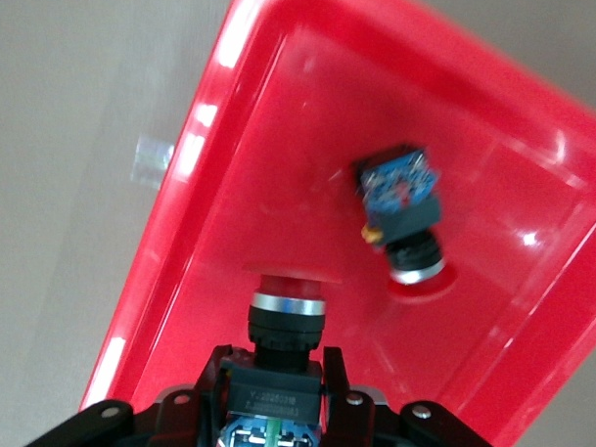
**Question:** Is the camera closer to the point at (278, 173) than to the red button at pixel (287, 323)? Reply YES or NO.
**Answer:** NO

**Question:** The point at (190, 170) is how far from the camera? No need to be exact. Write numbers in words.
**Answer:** One hundred sixty-nine millimetres

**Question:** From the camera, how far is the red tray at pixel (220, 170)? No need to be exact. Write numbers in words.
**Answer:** One hundred ninety-three millimetres

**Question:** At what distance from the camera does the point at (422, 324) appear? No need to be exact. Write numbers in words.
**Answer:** Two hundred forty millimetres

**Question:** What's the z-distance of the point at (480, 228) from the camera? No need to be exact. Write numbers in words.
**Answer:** Two hundred twenty-two millimetres

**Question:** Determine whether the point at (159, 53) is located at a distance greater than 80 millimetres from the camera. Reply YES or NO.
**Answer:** YES

